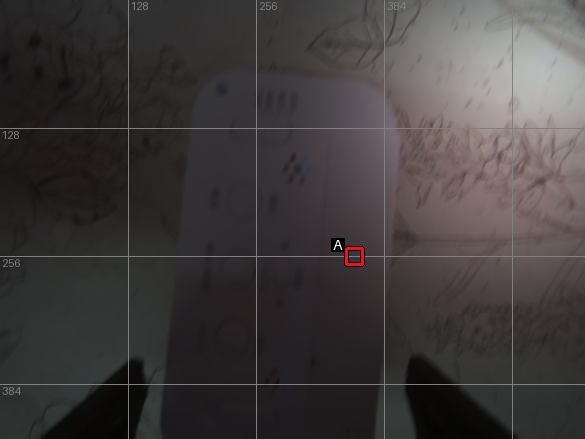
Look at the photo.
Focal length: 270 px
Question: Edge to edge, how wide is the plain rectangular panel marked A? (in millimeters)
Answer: 24 mm

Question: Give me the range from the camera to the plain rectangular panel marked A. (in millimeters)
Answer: 96 mm

